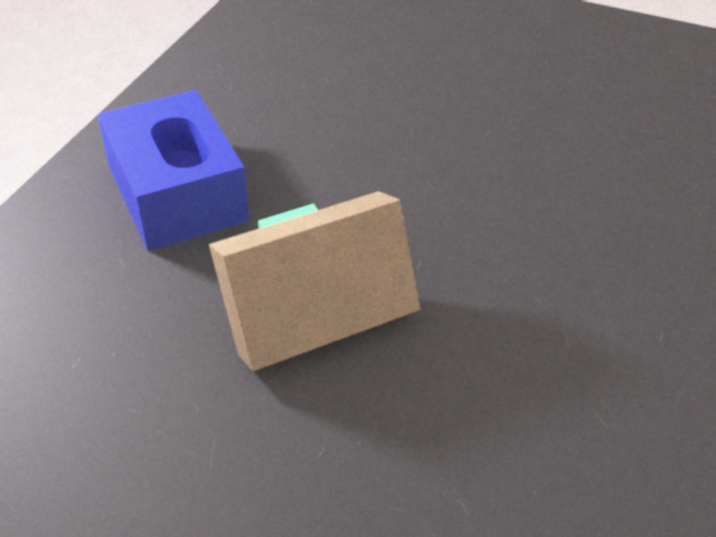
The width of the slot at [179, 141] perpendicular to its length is 46mm.
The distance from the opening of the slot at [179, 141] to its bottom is 42mm.
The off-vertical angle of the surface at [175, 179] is 89 degrees.
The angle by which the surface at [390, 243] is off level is 62 degrees.
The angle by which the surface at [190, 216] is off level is 90 degrees.
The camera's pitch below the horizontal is 45 degrees.
